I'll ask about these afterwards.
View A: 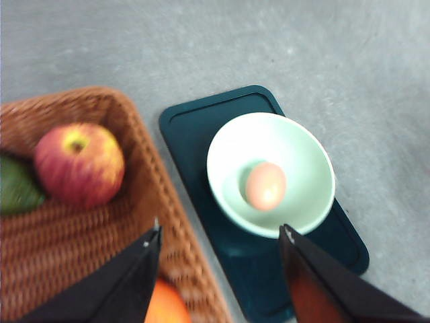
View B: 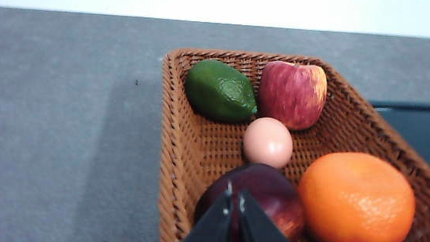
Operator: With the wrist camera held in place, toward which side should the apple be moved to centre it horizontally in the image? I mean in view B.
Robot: Left
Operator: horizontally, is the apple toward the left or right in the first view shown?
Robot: Left
